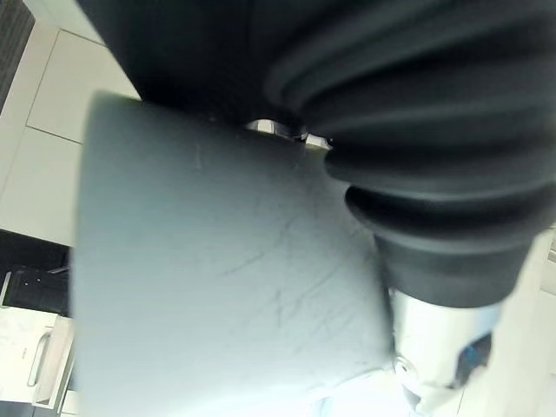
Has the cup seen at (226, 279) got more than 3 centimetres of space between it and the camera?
Yes
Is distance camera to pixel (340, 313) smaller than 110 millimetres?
Yes
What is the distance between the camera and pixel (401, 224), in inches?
~2.4 inches
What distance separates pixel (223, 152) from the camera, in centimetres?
~7.3 centimetres
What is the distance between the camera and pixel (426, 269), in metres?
~0.066 metres
